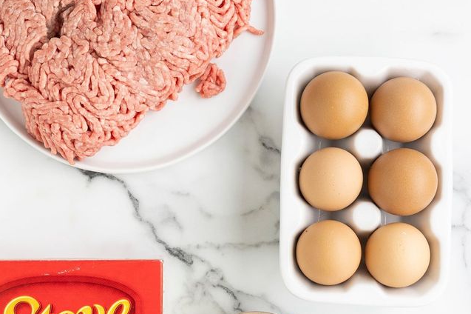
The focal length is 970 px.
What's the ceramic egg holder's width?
approximately 11.0 cm
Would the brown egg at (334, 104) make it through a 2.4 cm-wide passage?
no
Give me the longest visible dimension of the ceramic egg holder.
approximately 15.7 cm
